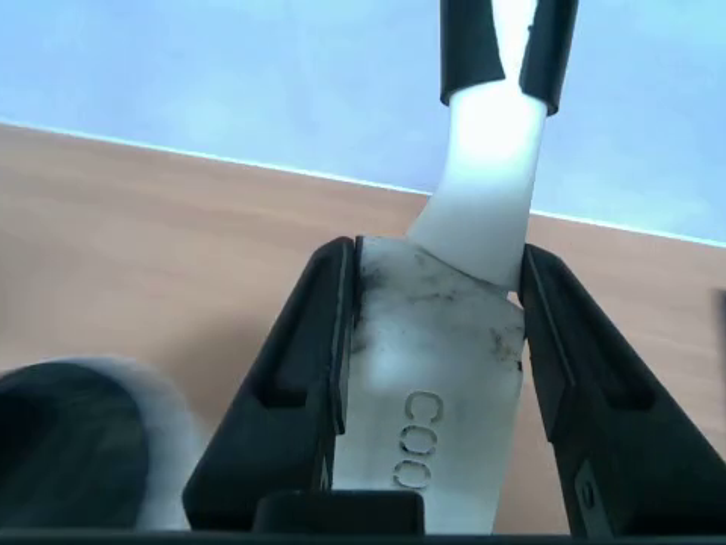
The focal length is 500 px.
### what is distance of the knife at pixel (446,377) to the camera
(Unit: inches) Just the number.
4.5

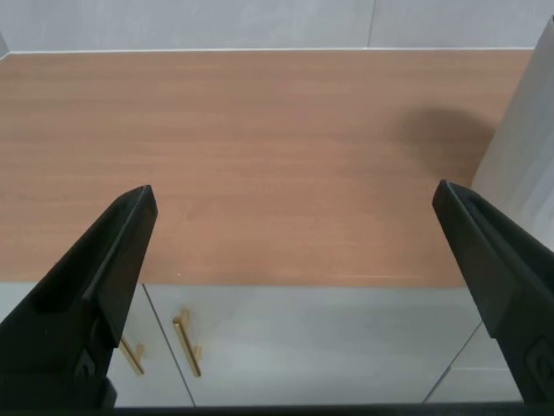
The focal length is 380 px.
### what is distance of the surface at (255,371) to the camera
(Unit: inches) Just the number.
21.5

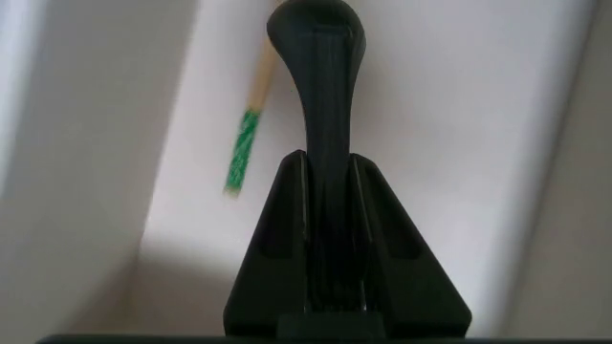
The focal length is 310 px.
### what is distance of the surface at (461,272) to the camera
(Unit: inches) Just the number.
11.1

